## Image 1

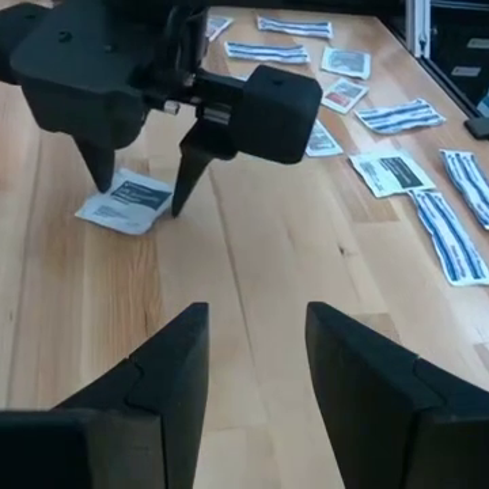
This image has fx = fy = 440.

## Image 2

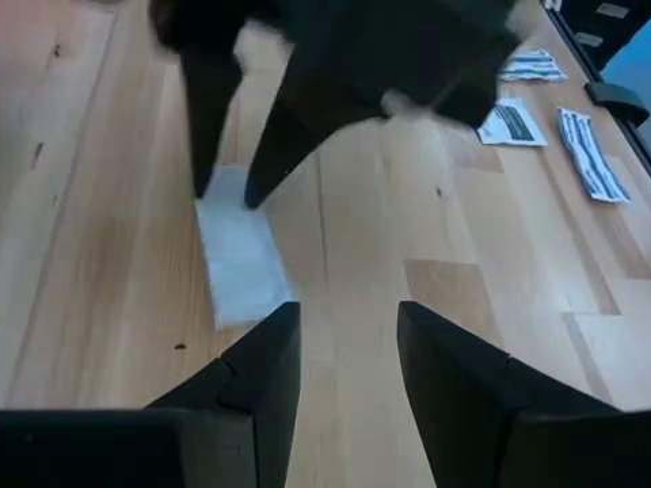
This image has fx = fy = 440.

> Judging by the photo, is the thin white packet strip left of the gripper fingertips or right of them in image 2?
right
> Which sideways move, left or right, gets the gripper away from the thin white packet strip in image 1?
right
